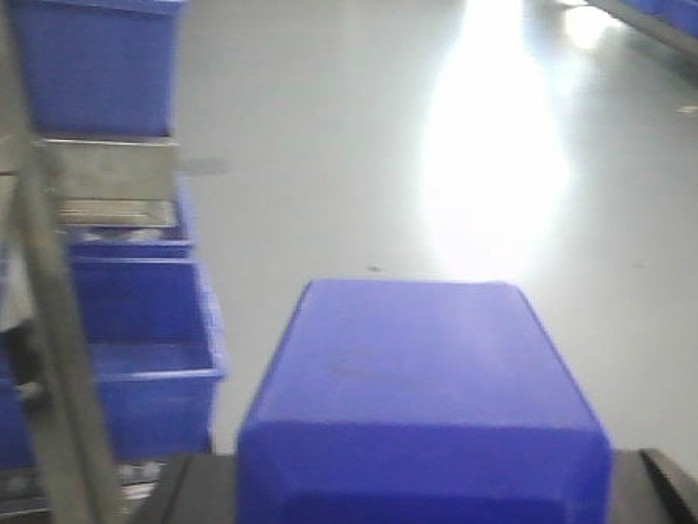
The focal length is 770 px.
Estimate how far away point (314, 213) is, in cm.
247.5
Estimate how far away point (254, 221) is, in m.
2.43
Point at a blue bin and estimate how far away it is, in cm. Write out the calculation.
Location: (426, 456)
Edge pixels: (238, 487), (607, 487)
Size in the image = 607 - 238 = 369 px
Real size ≈ 3.9 cm
Distance from the camera = focal length · real size / size in the image = 770 · 3.9 / 369 = 8.1 cm
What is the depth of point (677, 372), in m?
1.90
